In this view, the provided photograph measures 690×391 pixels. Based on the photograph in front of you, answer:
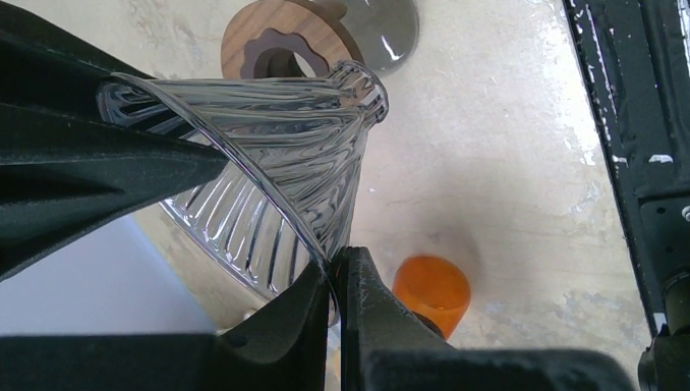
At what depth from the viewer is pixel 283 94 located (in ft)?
0.493

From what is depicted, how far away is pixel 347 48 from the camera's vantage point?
23.6cm

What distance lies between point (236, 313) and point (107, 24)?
487 mm

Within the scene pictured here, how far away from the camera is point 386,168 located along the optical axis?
45.0 cm

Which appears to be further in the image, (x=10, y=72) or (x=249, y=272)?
(x=249, y=272)

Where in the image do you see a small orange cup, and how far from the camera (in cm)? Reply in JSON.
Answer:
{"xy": [430, 291], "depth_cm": 45.8}

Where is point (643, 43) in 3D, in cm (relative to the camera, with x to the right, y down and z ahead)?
(20.5, -10.5, 28.4)

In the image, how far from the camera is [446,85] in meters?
0.370

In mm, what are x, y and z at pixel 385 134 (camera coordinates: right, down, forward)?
(40, -60, 427)

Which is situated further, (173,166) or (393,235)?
(393,235)

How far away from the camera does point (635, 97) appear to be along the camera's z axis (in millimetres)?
305

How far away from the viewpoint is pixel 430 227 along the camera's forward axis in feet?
1.531

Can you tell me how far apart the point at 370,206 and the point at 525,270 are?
0.578 ft

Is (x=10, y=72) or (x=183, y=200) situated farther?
(x=183, y=200)

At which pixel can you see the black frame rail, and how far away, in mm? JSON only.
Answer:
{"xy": [684, 138], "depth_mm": 304}

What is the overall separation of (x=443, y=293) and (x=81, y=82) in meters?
0.393

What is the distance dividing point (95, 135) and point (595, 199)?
374 mm

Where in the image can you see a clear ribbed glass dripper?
(282, 155)

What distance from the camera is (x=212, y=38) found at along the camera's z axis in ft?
1.501

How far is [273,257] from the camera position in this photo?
0.187m
